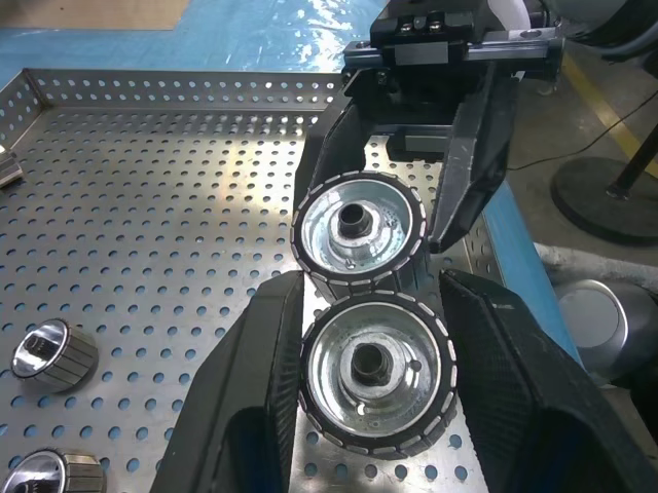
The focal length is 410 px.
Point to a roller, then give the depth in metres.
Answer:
(374, 372), 0.090 metres

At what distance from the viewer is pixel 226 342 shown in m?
0.077

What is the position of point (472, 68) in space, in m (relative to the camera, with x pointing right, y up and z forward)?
(0.052, 0.067, 0.146)

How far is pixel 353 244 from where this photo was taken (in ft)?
0.373

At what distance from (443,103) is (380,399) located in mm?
120

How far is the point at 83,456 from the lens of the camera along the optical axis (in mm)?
184

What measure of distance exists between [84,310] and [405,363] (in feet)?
0.777

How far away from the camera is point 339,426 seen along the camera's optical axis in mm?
90

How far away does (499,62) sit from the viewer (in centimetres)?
14.2

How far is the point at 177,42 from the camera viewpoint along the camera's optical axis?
49.4 centimetres

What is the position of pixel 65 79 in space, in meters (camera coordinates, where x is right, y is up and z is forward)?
(-0.251, 0.163, 0.377)

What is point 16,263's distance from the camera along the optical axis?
27.7 centimetres

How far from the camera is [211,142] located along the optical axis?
14.24 inches

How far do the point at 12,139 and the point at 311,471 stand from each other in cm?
38.3

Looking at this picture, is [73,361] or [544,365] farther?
[73,361]

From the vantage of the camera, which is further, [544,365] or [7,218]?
[7,218]

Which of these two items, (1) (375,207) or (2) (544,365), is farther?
(1) (375,207)
